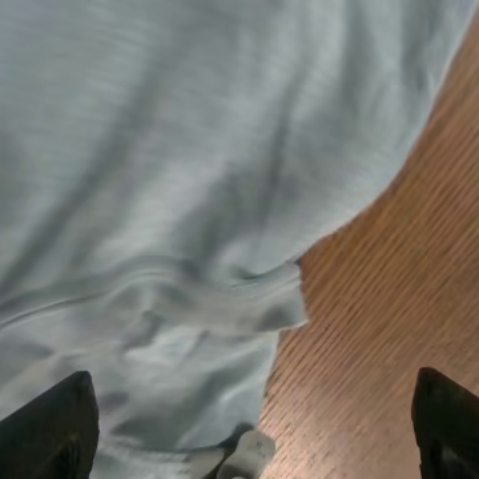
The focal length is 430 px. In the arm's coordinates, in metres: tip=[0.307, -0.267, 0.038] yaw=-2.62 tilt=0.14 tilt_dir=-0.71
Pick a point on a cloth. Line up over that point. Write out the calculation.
Cloth: pixel (104, 153)
Where the gripper would land: (262, 298)
Gap right in the picture ≈ -0.045 m
Gap up in the picture ≈ 0.046 m
Picture right, in the arm's axes = (cos(yaw), sin(yaw)) = (cos(-2.62), sin(-2.62)) = (-0.867, -0.498)
Picture up, in the arm's axes = (-sin(yaw), cos(yaw)) = (0.498, -0.867)
Move = gap right × picture right + gap up × picture up = -0.045 × (-0.867, -0.498) + 0.046 × (0.498, -0.867) = (0.062, -0.017) m
Goal = tip + move = (0.307, -0.267) + (0.062, -0.017) = (0.369, -0.284) m
Distance to move = √(0.062² + (-0.017)²) = 0.064 m
Lined up already (within 0.02 m)? 0.064 ≥ 0.02, so no
